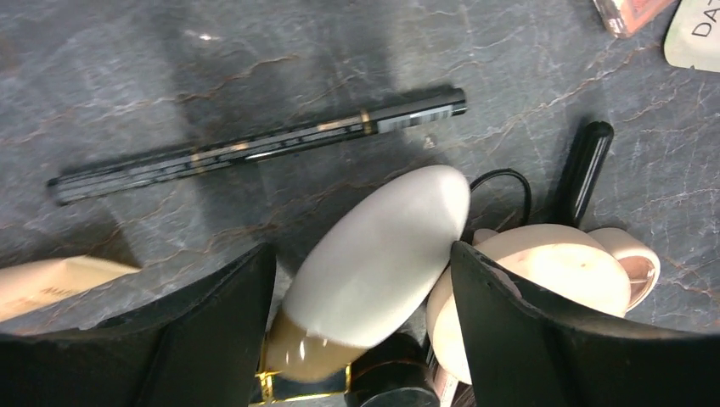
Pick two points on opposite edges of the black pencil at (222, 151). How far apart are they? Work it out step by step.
True span ≈ 14.1 cm
Endpoints: (48, 191), (466, 96)
Span in the image = sqrt((466 - 48)^2 + (191 - 96)^2) = 429 px
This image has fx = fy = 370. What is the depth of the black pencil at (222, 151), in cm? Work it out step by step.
Depth = focal length * true span / span in the image = 370 * 14.1 / 429 = 12.2 cm
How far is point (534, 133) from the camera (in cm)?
14.7
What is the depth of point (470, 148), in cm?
14.5
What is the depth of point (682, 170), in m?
0.171
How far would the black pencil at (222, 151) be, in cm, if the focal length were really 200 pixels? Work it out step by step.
Depth = focal length * true span / span in the image = 200 * 14.1 / 429 = 6.6 cm
